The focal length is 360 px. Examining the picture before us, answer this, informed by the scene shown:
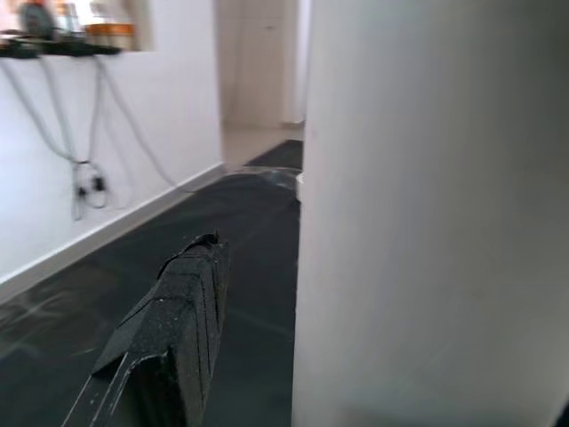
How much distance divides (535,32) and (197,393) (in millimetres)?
74

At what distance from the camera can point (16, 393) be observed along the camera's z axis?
0.266 m

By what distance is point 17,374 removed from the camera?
0.919 feet

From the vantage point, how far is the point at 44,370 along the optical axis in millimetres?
284

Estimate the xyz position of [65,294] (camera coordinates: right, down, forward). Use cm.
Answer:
(-22.2, 8.5, 36.2)

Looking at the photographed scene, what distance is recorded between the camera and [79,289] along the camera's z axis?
36.8 cm

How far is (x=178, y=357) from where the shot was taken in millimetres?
62

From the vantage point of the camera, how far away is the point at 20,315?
33.3 cm

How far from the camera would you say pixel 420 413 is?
0.061 m

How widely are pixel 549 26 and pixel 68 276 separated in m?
0.443

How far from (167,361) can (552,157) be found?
0.061 m

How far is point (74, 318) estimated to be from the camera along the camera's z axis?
0.334m

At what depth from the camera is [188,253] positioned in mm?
89

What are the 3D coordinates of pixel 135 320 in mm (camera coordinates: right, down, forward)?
(-28, 21, 67)

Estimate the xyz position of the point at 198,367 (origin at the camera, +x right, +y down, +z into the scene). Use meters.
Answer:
(-0.017, 0.030, 0.069)

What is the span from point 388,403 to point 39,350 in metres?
0.336
